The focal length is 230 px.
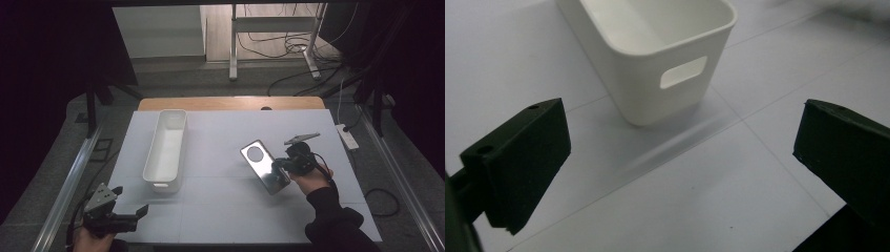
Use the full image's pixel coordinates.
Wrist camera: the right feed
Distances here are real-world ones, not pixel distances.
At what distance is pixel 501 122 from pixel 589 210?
0.405 ft

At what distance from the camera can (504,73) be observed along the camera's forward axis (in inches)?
9.65

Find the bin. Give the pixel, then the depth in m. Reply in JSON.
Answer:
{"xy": [655, 63], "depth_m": 0.144}

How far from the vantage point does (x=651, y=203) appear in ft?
0.592

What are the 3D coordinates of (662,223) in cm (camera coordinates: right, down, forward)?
(-0.4, 7.4, 17.3)

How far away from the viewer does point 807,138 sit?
0.084 m

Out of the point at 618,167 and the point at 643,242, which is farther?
the point at 618,167

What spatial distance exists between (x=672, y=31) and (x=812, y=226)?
0.729 feet

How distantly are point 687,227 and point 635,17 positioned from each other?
0.859 ft

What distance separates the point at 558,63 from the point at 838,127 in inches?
10.44

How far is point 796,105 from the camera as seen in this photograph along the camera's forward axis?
0.242m

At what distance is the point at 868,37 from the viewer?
1.030 feet

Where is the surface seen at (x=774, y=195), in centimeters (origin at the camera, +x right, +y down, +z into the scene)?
(8.9, 5.8, 18.9)

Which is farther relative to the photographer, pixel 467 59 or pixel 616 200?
pixel 467 59

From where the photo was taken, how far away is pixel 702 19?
19.6 cm

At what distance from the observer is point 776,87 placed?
0.834ft

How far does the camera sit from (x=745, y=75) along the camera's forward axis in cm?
26.2
